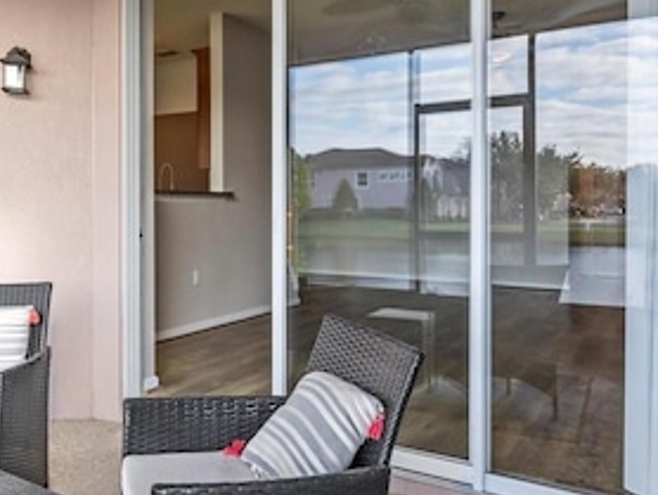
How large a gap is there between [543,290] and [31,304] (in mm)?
2117

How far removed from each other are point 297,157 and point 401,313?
0.89 meters

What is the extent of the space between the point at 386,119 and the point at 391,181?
28cm

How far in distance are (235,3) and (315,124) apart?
305 cm

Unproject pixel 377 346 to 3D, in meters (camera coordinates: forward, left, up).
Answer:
(1.80, -0.11, -0.25)

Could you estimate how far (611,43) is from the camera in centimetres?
264

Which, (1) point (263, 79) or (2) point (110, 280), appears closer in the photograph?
(2) point (110, 280)

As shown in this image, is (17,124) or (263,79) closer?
(17,124)

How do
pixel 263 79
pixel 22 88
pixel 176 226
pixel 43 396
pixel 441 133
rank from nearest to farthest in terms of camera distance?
pixel 43 396 < pixel 441 133 < pixel 22 88 < pixel 176 226 < pixel 263 79

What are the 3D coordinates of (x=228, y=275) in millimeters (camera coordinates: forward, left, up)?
(6309, 1006, -260)

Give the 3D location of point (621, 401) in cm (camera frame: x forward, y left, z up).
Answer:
(274, -104, -56)

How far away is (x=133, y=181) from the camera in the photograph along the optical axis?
12.1 ft

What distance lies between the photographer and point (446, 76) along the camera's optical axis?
2.89 metres

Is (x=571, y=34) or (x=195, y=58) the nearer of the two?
(x=571, y=34)

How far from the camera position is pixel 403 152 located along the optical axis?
3.02m

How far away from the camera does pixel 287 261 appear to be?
3303mm

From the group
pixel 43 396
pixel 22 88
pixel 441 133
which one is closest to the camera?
pixel 43 396

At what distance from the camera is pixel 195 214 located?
585 centimetres

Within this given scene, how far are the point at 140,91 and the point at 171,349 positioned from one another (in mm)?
2259

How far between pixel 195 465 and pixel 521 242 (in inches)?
63.7

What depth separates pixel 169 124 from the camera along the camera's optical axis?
24.3ft

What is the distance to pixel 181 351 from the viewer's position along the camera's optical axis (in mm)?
5112

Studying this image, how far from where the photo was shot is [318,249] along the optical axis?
329 centimetres
